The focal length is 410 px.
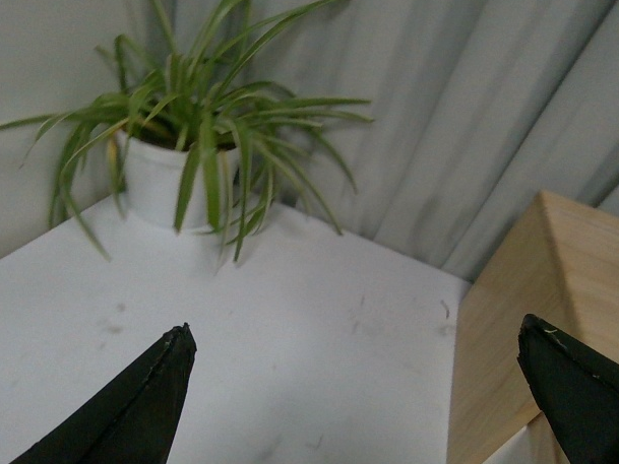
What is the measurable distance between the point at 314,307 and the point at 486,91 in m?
0.339

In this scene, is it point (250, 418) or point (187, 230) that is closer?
point (250, 418)

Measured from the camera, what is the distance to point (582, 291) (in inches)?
12.36

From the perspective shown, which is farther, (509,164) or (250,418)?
(509,164)

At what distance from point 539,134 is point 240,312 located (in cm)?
41.9

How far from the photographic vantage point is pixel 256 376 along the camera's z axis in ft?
1.391

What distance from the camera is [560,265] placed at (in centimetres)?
34.2

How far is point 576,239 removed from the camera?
0.387 m

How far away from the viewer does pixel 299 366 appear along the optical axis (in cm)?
44.8

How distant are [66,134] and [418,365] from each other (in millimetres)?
506

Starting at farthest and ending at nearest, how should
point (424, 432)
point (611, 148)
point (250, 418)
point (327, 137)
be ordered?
point (327, 137), point (611, 148), point (424, 432), point (250, 418)

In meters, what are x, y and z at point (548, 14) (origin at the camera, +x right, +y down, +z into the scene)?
(0.255, -0.233, 0.432)

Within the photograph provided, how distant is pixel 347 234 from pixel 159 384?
1.957 feet

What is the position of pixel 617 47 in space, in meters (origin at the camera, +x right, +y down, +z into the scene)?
(0.318, -0.191, 0.418)

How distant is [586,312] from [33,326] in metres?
0.494

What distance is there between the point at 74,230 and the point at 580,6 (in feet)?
2.095

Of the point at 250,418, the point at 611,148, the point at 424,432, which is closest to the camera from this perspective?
the point at 250,418

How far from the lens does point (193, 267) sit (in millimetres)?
521

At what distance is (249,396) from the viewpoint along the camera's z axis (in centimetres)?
40.3

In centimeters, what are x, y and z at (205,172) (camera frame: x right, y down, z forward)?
(-11.6, -6.7, 45.3)

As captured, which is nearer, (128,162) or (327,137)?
(128,162)

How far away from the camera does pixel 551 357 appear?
0.087 metres

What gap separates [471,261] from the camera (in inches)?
24.34
